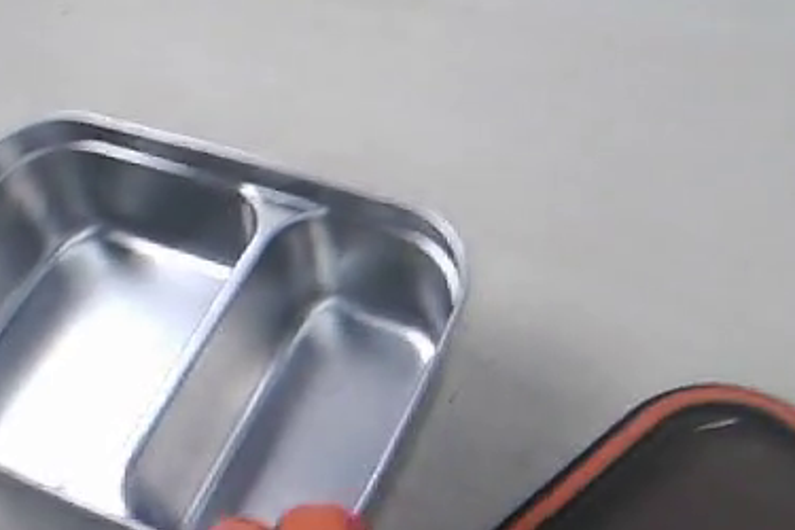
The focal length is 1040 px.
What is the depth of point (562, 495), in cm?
36.5
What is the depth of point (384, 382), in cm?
41.6
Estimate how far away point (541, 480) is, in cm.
38.1
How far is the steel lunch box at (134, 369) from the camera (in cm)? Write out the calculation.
Real size ≈ 15.1 cm
Opposite edges: (88, 509), (209, 147)
Apparent size = √((209 - 88)² + (509 - 147)²) = 382 px
Distance = focal length · real size / apparent size = 1040 · 15.1 / 382 = 41.1 cm
